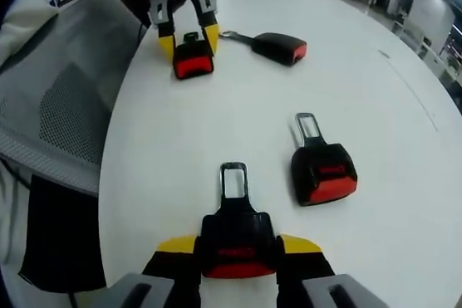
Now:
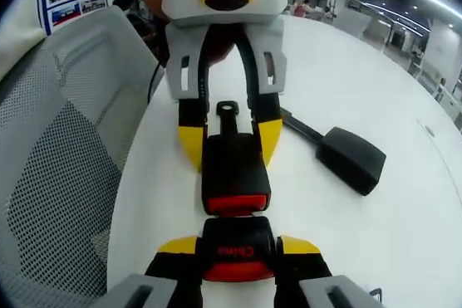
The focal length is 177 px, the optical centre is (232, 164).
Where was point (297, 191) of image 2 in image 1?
[237, 67]
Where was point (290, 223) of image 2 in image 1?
[231, 80]
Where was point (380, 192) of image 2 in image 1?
[312, 71]
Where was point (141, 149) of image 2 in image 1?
[135, 68]
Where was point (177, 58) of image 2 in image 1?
[155, 6]
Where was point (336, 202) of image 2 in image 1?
[269, 71]
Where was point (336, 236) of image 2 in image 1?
[269, 87]
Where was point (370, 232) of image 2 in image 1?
[301, 89]
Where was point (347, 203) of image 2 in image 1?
[278, 73]
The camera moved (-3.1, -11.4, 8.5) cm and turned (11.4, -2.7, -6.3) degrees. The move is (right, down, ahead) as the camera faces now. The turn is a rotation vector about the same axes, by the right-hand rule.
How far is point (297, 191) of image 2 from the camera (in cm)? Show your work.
In image 1: (237, 67)
Lens distortion: too large to triangulate
Depth by eye ≈ 16.0 cm
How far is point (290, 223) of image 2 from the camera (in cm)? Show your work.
In image 1: (231, 80)
Lens distortion: too large to triangulate
Depth by eye ≈ 14.1 cm
